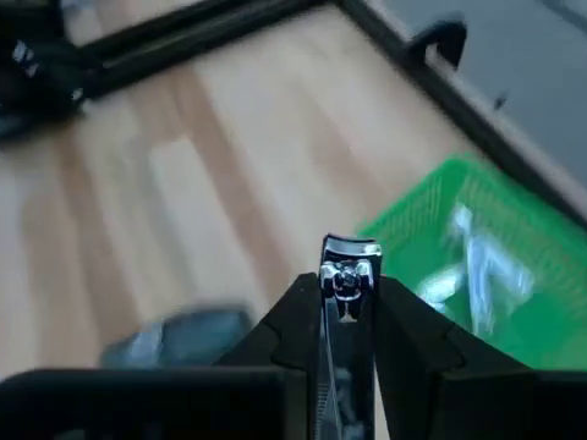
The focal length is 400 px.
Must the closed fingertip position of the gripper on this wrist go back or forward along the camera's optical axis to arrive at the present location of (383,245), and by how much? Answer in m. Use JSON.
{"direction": "forward", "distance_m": 0.180}

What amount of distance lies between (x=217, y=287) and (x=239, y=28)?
0.314 meters

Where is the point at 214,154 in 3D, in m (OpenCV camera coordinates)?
(-0.076, -0.064, 0.390)

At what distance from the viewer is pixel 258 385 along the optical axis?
0.115ft

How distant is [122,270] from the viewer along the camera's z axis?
1.119 ft

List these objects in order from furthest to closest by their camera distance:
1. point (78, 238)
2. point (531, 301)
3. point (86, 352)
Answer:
point (78, 238) > point (86, 352) > point (531, 301)

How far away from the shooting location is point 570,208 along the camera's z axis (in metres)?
0.303

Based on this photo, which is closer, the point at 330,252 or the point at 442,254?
the point at 330,252

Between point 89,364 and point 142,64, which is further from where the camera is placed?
point 142,64

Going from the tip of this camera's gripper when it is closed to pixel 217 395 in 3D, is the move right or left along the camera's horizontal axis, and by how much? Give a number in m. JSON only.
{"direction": "left", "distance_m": 0.022}

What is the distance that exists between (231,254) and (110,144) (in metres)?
0.191

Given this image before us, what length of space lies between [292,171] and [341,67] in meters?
0.144

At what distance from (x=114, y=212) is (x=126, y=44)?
8.89 inches

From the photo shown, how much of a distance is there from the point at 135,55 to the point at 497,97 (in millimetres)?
1562

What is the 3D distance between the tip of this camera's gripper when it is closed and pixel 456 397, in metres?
0.057

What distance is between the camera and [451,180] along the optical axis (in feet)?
0.973

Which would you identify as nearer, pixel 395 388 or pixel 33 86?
pixel 395 388

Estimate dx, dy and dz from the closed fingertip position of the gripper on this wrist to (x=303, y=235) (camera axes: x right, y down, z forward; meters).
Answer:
(-0.006, -0.007, 0.226)

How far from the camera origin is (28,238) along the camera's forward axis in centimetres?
37.0

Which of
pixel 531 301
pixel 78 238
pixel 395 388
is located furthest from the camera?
pixel 78 238

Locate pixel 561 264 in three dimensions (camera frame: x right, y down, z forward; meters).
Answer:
(0.185, 0.031, 0.264)

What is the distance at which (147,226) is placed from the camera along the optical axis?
1.179 feet

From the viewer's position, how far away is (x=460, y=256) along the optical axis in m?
0.297

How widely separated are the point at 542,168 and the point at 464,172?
8.9 cm

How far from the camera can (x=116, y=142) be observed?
16.36 inches

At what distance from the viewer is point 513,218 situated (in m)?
0.282

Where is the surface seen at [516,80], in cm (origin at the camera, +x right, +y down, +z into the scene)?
(94.5, -59.3, 163.6)
